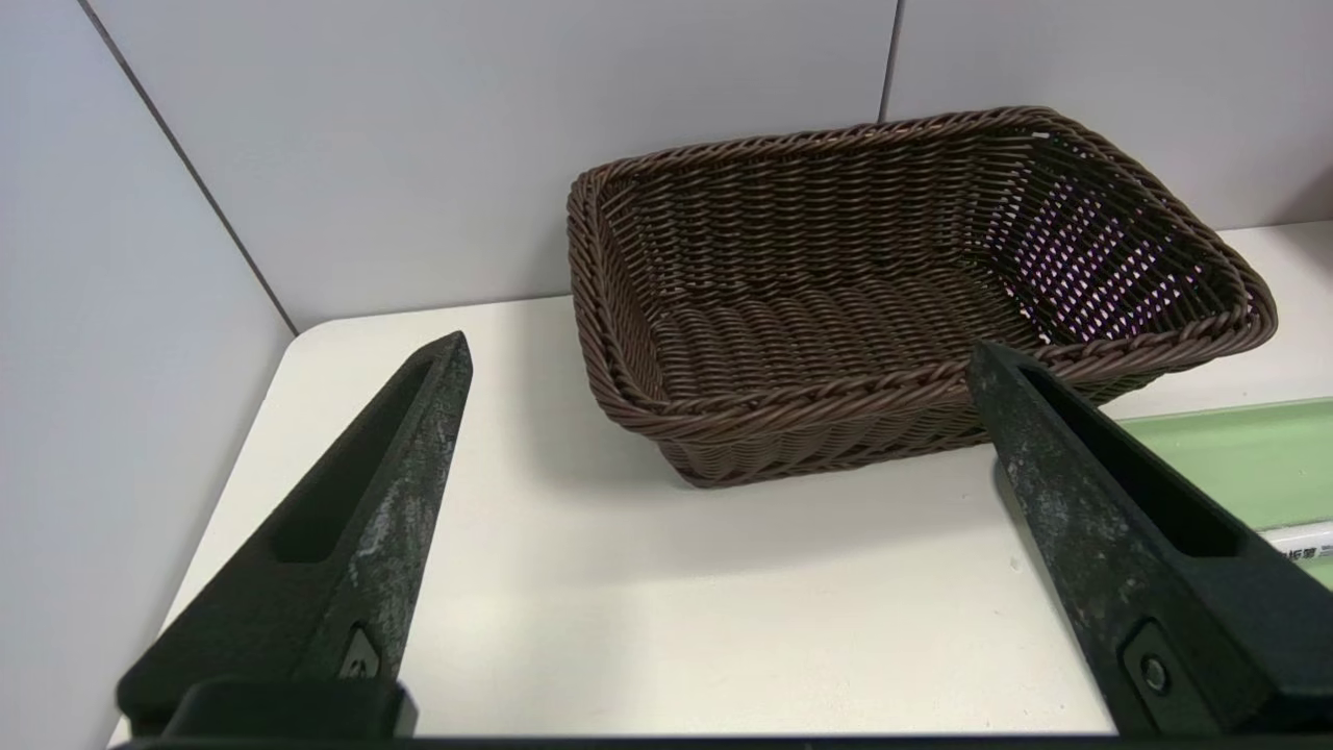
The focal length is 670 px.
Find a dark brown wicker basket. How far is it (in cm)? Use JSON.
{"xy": [915, 292], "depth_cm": 42.8}
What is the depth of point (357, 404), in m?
0.416
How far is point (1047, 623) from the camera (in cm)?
29.1
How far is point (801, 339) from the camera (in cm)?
40.5
